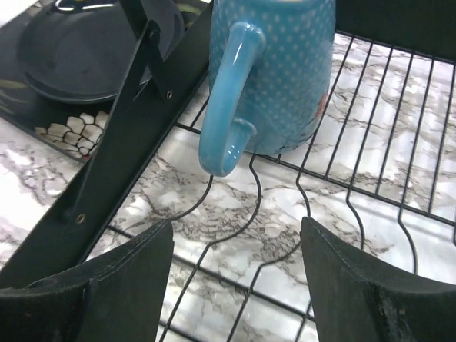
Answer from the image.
the black round plate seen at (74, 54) approach depth from the jaw tips ... 7.3 in.
fingertip plane to the mug ... 2.5 in.
TCP lateral offset to the mug ... Right 0.7 in.
